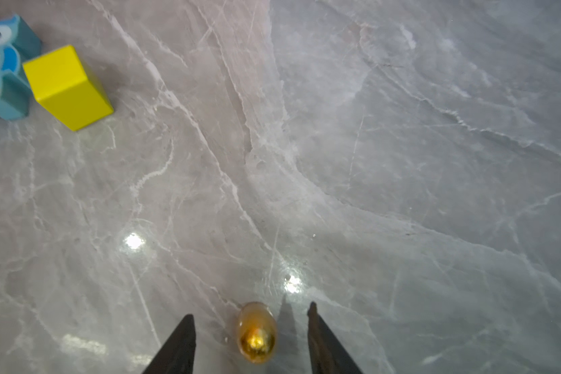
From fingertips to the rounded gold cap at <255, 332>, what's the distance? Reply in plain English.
Straight-line range from the fingertips to the rounded gold cap at <255, 332>: 0.4 inches.
